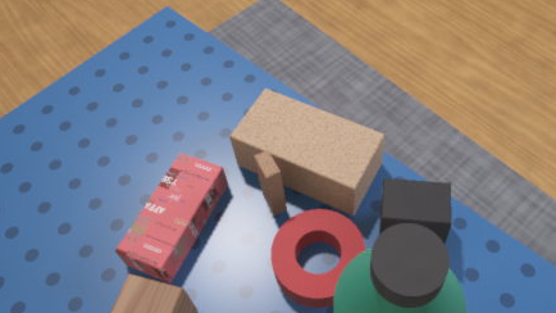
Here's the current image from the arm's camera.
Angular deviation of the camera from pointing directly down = 34°
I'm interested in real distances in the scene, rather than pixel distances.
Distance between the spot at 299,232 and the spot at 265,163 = 5 centimeters
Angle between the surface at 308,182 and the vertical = 0°
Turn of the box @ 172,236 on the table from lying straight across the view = 65°
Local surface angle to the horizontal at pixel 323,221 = 0°
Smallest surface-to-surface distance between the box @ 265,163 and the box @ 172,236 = 3 centimeters
